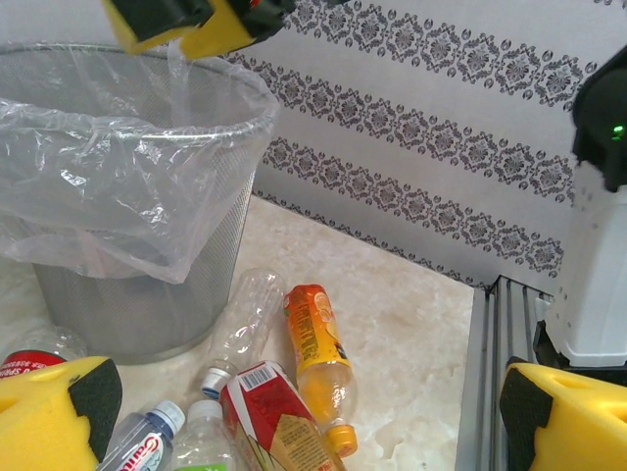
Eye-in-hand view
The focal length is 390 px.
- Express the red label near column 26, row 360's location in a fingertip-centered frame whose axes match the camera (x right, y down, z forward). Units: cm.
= (-24.9, 7.4, 24.4)
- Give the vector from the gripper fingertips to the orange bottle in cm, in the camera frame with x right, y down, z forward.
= (2.1, 11.9, 30.4)
